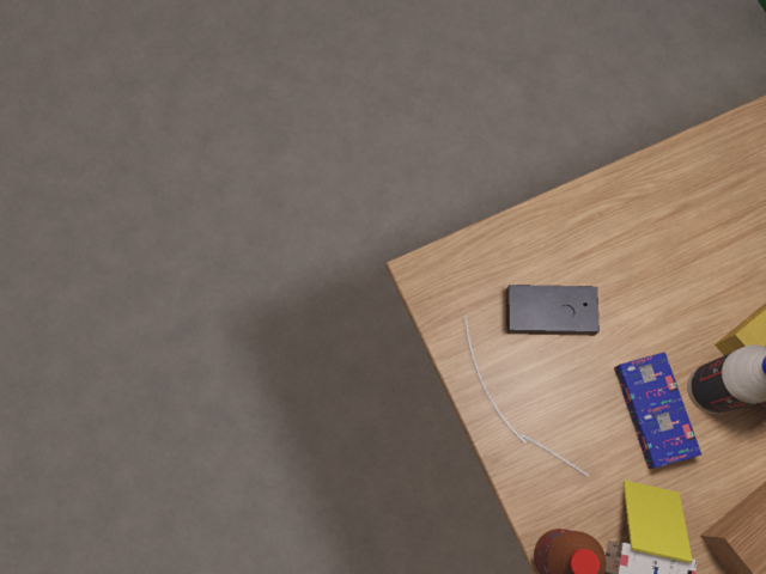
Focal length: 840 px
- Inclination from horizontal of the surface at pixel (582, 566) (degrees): 0
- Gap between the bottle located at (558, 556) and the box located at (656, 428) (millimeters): 123
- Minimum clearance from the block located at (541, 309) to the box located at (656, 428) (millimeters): 47
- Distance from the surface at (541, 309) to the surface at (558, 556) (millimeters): 309
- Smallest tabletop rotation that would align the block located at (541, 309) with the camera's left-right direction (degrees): 1
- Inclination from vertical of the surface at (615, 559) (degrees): 1
